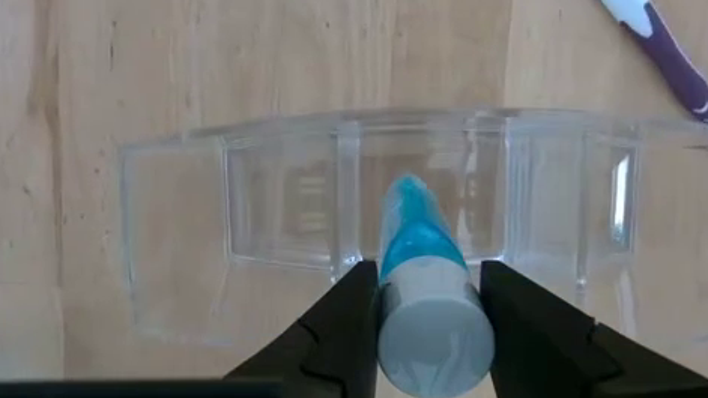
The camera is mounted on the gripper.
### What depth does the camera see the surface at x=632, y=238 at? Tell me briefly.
The camera is 8.0 inches from the surface at x=632, y=238.

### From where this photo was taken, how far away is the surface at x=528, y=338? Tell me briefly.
I'd estimate 2.9 inches.

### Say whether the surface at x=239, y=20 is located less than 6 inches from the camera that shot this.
no

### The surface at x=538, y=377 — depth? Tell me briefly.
2.8 inches or so.

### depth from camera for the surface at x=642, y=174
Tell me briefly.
That's 7.9 inches.

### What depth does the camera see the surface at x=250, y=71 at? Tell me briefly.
About 8.0 inches from the camera.

